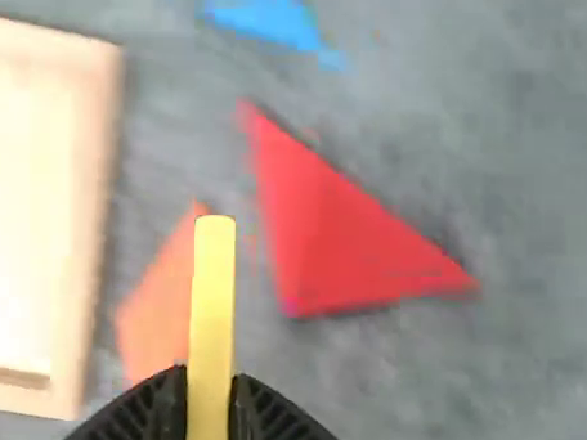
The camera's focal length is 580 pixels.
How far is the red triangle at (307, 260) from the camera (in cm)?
20.2
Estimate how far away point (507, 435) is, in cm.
22.2
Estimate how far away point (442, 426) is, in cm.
22.0
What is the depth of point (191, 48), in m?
0.193
